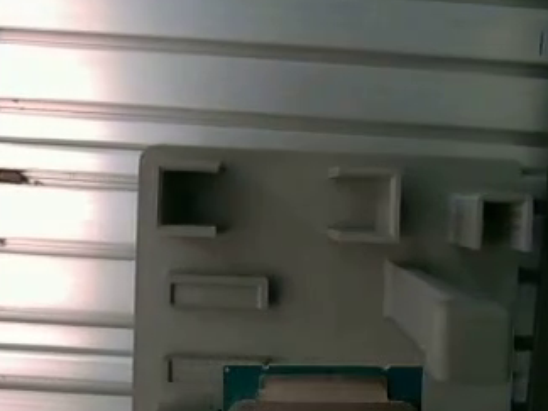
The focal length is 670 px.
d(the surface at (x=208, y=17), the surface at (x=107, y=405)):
230 mm
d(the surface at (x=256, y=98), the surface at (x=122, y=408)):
195 mm
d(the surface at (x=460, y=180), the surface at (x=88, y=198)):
212 mm
